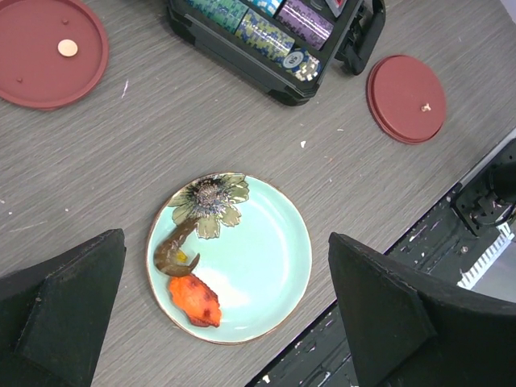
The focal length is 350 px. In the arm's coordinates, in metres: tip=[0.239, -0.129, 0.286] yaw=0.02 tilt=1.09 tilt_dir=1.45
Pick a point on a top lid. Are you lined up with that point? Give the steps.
Top lid: at (38, 47)
Spot straight below the gripper: (170, 254)
Gap right in the image ≈ -0.158 m
Gap up in the image ≈ 0.233 m
Image right, in the arm's axes = (cos(yaw), sin(yaw)) = (cos(0.02), sin(0.02)) = (1.000, 0.020)
Image up, in the arm's axes = (-sin(yaw), cos(yaw)) = (-0.020, 1.000)
Move = gap right · image right + gap up · image up = -0.158 · (1.000, 0.020) + 0.233 · (-0.020, 1.000) = (-0.163, 0.230) m
Target = tip + move = (0.239, -0.129) + (-0.163, 0.230) = (0.076, 0.101) m
Distance to move = √((-0.163)² + 0.230²) = 0.282 m
Lined up (within 0.02 m)? 0.282 ≥ 0.02, so no
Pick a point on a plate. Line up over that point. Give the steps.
Plate: at (251, 245)
Spot straight below the gripper: (170, 254)
Gap right in the image ≈ 0.100 m
Gap up in the image ≈ 0.012 m
Image right, in the arm's axes = (cos(yaw), sin(yaw)) = (cos(0.02), sin(0.02)) = (1.000, 0.020)
Image up, in the arm's axes = (-sin(yaw), cos(yaw)) = (-0.020, 1.000)
Move = gap right · image right + gap up · image up = 0.100 · (1.000, 0.020) + 0.012 · (-0.020, 1.000) = (0.100, 0.014) m
Target = tip + move = (0.239, -0.129) + (0.100, 0.014) = (0.339, -0.115) m
Distance to move = √(0.100² + 0.014²) = 0.101 m
Lined up before the move (within 0.02 m)? 0.101 ≥ 0.02, so no
